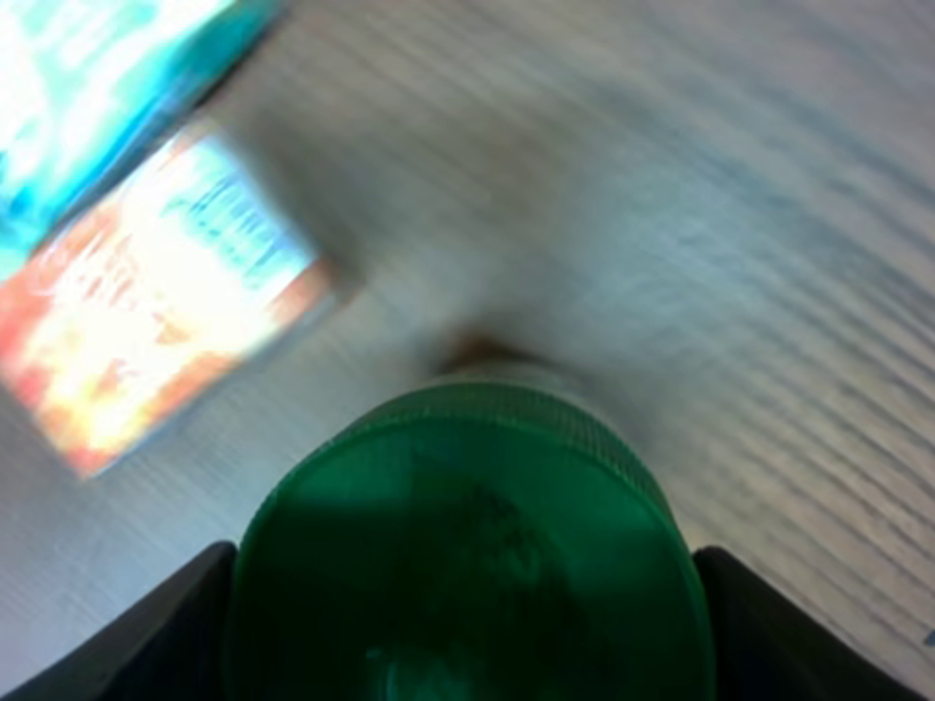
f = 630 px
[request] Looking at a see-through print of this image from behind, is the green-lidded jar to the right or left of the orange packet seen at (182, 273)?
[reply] Left.
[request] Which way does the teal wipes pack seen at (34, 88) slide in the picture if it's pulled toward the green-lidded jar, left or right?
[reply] Right.
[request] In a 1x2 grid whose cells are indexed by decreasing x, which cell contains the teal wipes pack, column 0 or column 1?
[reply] Column 1.
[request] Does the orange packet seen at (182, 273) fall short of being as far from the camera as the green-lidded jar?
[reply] No.
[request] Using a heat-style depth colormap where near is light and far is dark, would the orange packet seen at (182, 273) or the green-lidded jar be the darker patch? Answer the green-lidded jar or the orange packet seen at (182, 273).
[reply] The orange packet.
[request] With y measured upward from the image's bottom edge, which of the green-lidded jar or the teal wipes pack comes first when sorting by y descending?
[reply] The teal wipes pack.
